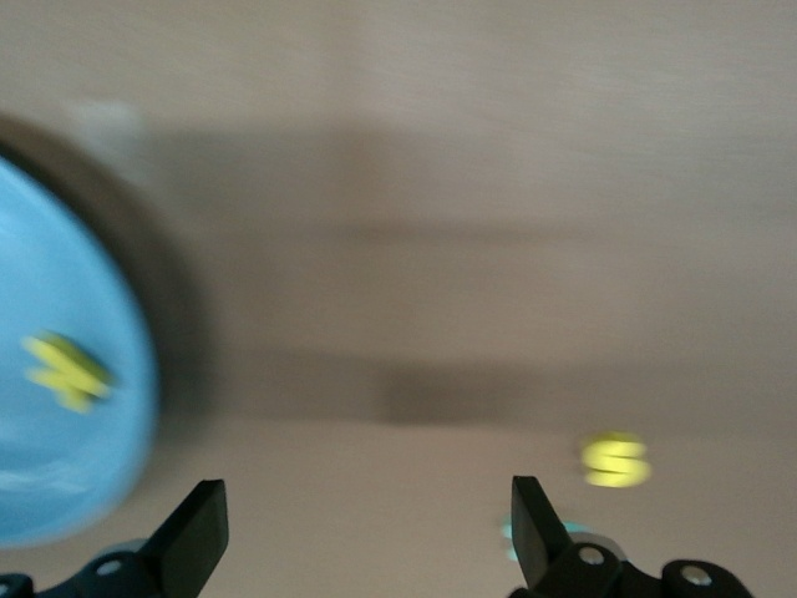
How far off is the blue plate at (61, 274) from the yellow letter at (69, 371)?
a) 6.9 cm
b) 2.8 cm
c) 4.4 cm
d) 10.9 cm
c)
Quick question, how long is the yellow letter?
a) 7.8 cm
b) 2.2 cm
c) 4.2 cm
c)
